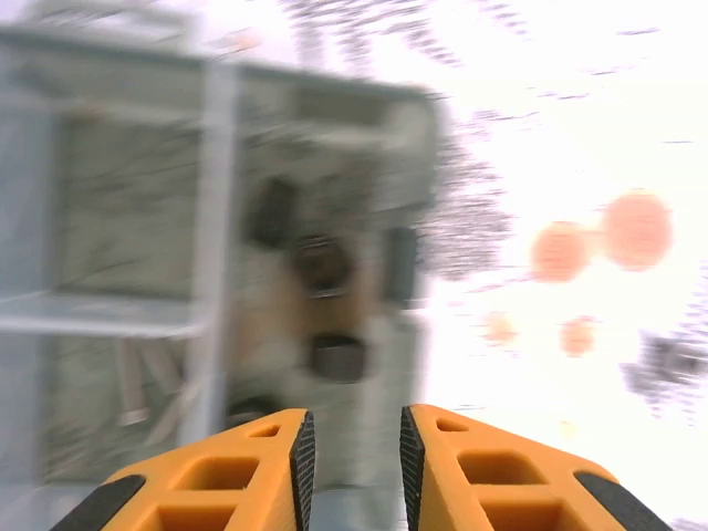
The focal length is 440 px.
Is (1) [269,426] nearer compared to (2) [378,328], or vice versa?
(1) [269,426]

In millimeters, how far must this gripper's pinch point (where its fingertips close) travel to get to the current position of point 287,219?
79

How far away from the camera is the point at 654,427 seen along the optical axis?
0.665 feet

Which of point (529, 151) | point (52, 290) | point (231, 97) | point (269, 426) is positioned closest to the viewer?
point (269, 426)

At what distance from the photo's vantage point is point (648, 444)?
0.665ft

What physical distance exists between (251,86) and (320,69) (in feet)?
0.170

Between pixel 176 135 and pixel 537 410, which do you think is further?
pixel 537 410

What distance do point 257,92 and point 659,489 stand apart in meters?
0.248

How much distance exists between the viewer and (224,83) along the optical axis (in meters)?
0.117

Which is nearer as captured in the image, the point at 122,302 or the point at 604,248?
the point at 122,302

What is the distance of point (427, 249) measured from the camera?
0.183m

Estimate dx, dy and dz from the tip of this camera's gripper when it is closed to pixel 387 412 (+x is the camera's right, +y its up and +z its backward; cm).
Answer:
(1.4, -2.7, -9.0)

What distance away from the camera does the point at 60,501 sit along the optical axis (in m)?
0.160

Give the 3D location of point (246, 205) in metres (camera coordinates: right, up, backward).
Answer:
(-0.040, 0.024, -0.171)

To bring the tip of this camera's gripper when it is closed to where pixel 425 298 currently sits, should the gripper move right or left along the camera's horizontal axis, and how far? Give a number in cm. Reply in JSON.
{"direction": "right", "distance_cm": 3.0}

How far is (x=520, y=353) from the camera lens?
19.1cm

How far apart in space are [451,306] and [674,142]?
0.426ft

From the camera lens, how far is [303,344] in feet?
0.579

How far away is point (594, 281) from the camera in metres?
0.195

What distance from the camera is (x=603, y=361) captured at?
0.648 ft

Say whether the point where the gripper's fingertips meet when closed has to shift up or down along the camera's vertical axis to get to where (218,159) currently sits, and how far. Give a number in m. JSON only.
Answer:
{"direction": "up", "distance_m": 0.064}

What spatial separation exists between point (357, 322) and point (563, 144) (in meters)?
0.119

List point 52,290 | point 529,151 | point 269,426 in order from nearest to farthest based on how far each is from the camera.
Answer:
point 269,426 → point 52,290 → point 529,151

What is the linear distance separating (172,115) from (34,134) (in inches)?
1.93

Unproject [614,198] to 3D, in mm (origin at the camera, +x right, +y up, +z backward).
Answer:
(120, 30, -195)

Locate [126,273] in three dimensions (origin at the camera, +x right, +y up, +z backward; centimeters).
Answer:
(-8.5, -0.3, -16.6)

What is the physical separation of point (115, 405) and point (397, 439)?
0.114 metres
